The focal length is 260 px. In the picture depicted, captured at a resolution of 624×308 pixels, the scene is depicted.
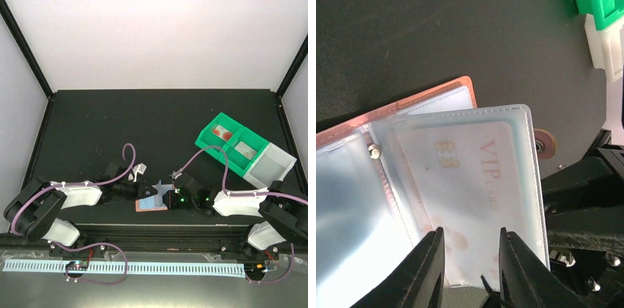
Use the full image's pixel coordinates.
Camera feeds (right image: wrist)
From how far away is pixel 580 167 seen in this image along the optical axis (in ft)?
0.47

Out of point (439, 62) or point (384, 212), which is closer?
point (384, 212)

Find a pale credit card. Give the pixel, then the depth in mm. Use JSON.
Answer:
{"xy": [470, 173], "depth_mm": 95}

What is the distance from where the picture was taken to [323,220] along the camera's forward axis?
0.289 ft

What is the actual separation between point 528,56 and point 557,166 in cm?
14.5

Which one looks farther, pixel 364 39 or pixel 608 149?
pixel 608 149

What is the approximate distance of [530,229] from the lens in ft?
0.32

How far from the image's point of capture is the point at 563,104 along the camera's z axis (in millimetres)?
317

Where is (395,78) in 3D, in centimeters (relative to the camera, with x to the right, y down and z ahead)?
(-3.4, -3.4, 11.7)

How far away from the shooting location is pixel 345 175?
0.09 metres

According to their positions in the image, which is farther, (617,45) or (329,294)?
(617,45)

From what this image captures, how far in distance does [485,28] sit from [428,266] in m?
0.16

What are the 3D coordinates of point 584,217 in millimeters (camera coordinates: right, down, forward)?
(52, 29, 115)

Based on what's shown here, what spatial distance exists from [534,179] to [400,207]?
62 millimetres

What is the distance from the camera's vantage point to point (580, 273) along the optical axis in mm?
134

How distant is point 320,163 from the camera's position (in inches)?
3.39

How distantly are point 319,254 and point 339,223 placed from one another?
0.01 meters

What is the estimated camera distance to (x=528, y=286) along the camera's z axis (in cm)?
5.6
